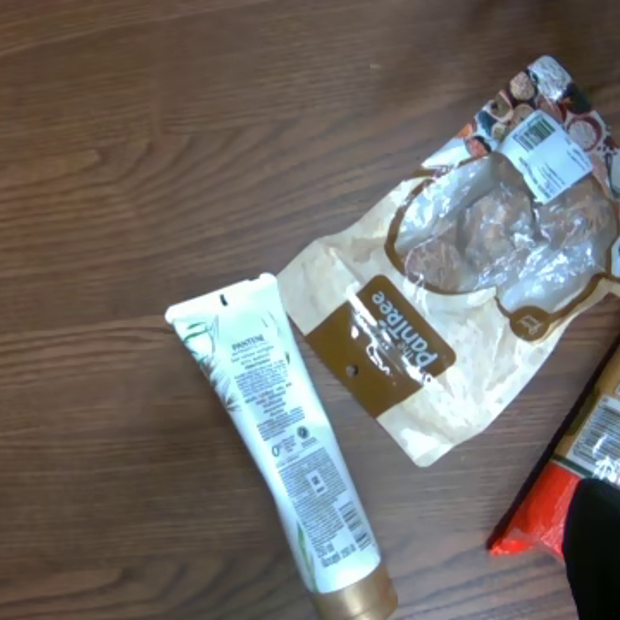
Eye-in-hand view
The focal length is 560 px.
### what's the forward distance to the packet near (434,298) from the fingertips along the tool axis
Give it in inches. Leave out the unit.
9.2

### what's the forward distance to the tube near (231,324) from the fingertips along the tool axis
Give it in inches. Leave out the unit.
9.3

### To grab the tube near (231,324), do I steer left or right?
left

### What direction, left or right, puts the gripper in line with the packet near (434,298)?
right

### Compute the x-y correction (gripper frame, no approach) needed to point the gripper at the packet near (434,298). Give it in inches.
right by 4.1 / down by 2.7

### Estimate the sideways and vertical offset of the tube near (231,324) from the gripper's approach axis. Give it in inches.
left by 0.7 / down by 3.4

